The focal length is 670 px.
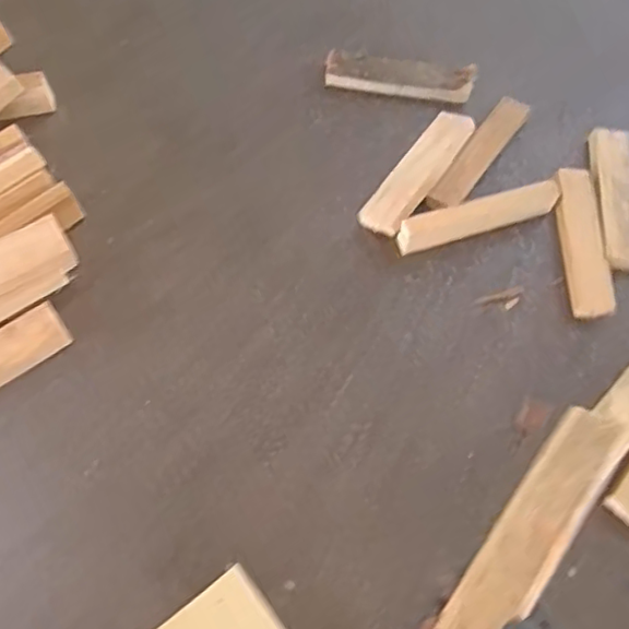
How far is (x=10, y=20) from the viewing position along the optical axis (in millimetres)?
730

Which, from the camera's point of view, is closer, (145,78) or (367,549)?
(367,549)

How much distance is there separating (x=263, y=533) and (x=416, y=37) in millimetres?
583

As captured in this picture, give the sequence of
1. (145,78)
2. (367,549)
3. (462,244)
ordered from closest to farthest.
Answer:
(367,549), (462,244), (145,78)

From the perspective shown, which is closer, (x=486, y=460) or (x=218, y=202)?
(x=486, y=460)

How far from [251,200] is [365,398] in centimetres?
22.7

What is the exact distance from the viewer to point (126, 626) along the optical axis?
49.4 centimetres

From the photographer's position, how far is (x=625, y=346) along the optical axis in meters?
0.607

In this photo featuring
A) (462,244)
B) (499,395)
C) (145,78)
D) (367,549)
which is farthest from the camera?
(145,78)

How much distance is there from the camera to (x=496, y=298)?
628 mm

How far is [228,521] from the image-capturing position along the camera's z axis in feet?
1.756

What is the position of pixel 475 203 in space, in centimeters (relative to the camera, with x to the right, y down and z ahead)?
(15.2, -10.5, 63.5)

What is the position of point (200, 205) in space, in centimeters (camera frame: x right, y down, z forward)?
(-11.1, -10.6, 65.2)

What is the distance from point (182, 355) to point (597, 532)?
0.376 meters

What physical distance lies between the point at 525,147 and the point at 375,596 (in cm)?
46.6

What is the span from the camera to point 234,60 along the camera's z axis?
2.401ft

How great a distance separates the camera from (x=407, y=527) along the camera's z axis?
537 millimetres

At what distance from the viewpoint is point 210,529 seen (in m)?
0.532

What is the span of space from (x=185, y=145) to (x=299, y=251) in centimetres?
16.8

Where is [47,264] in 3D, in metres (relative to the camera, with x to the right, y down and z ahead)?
(-0.227, -0.042, 0.570)

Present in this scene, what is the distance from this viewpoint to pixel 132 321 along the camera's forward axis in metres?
0.599

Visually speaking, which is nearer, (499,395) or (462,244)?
(499,395)

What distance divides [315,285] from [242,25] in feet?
1.097
